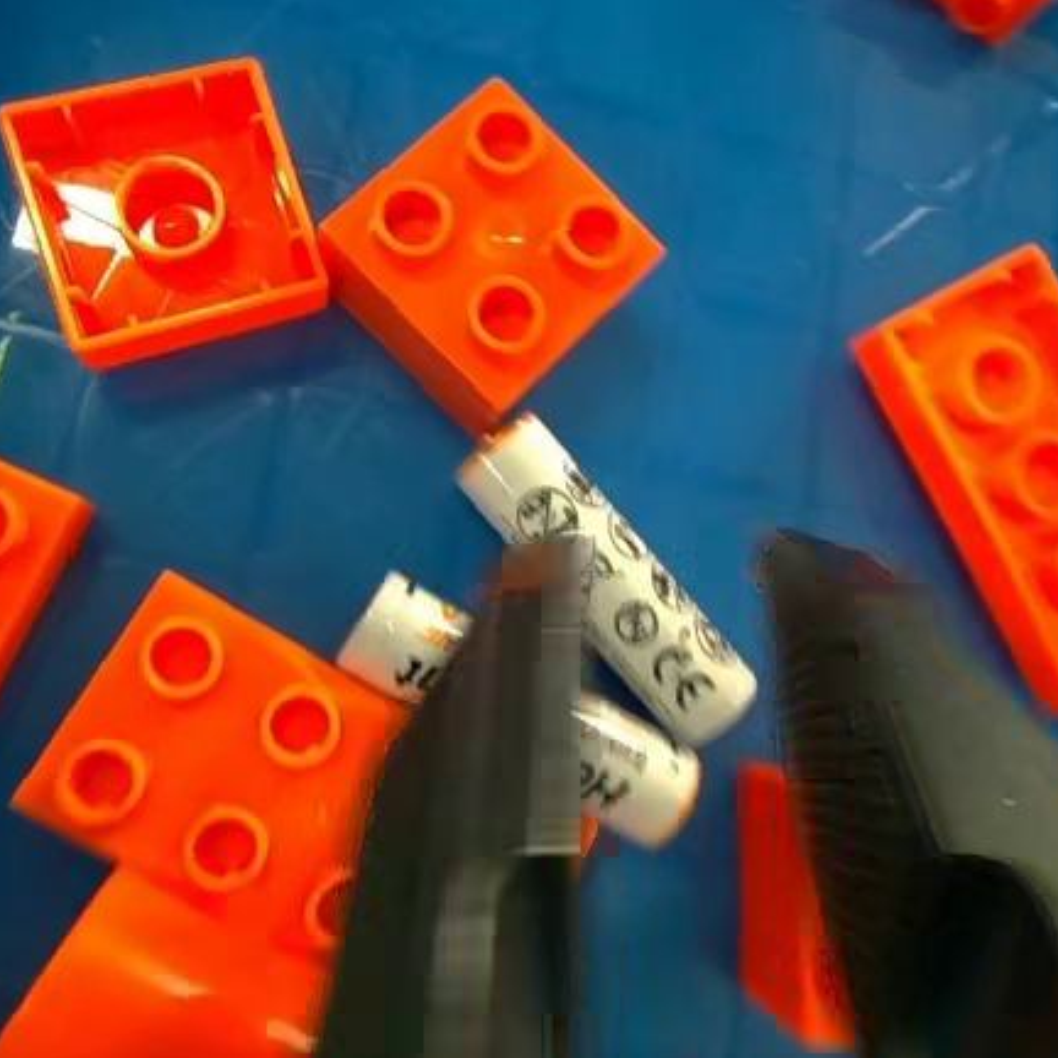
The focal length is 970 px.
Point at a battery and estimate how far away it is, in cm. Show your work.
Location: (527, 486)
Endpoints: (487, 438), (730, 726)
Apparent span = √((730 − 487)² + (726 − 438)²) = 377 px
Real span ≈ 4.9 cm
Distance from the camera = focal length × real span / apparent span = 970 × 4.9 / 377 = 12.6 cm
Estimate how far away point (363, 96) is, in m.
0.14
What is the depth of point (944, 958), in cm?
6.2
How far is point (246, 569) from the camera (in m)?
0.12
